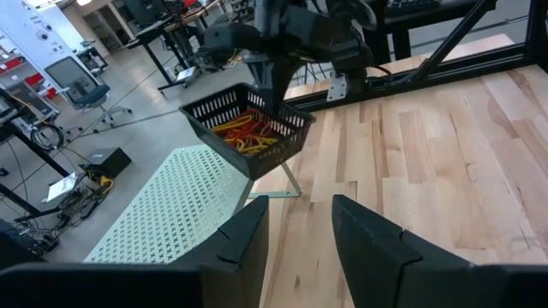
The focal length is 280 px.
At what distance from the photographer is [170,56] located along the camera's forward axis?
5.432 m

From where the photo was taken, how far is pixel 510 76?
1.916ft

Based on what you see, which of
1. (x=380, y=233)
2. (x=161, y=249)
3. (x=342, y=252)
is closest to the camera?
(x=380, y=233)

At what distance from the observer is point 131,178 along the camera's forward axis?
2990 millimetres

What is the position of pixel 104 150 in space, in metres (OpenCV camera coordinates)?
(-2.102, -0.079, 3.364)

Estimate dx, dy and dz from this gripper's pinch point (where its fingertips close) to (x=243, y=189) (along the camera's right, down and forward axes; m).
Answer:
(-0.056, 0.027, 0.280)

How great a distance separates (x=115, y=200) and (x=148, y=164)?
0.509m

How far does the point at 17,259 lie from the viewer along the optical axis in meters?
2.165

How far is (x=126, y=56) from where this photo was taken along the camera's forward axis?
627.8 centimetres

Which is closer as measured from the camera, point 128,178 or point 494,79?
point 494,79

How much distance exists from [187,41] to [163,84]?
1.019 meters

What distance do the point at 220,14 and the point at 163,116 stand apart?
2251 mm

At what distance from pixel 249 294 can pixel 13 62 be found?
6.054 metres

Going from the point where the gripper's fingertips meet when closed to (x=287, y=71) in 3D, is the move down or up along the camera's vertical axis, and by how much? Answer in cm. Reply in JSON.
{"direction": "up", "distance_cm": 13.2}

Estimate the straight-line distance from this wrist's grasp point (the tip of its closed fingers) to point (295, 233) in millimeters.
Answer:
401

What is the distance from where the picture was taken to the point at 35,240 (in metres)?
2.498

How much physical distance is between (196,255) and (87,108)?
5.545m

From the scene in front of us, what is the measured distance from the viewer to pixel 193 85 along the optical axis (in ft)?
15.341

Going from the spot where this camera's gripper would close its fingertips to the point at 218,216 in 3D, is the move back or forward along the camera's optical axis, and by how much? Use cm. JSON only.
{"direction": "forward", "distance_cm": 25.8}

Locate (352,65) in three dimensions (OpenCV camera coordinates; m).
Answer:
(0.182, -0.219, 0.665)

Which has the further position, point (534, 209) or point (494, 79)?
point (494, 79)

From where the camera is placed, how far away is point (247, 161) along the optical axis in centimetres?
29.7

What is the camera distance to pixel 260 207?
9.1cm

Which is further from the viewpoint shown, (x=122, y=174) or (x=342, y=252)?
(x=122, y=174)

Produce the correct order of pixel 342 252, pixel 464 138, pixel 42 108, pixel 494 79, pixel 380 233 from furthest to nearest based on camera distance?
pixel 42 108 > pixel 494 79 > pixel 464 138 > pixel 342 252 > pixel 380 233

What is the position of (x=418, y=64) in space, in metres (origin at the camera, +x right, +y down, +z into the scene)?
(0.385, -0.250, 0.748)

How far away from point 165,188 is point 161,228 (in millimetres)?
94
